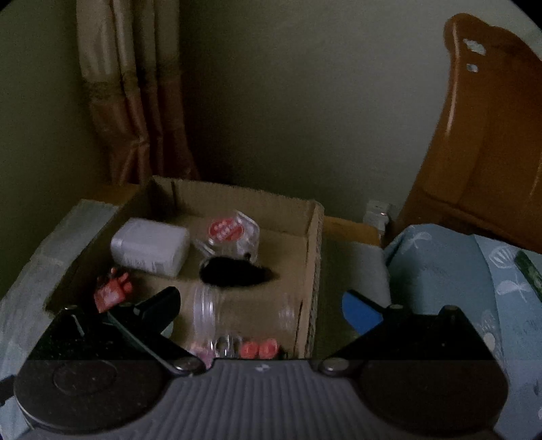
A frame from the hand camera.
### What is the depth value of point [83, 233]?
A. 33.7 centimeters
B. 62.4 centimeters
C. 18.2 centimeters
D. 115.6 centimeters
A. 33.7 centimeters

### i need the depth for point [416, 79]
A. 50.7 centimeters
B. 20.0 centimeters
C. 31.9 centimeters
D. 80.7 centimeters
A. 50.7 centimeters

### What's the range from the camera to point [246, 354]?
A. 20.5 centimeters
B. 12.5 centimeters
A. 20.5 centimeters

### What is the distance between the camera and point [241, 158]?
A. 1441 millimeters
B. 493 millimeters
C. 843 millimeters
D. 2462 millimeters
C. 843 millimeters

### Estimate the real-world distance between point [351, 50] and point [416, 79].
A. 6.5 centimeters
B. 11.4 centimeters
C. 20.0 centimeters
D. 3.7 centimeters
C. 20.0 centimeters

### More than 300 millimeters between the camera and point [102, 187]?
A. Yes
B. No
A. Yes

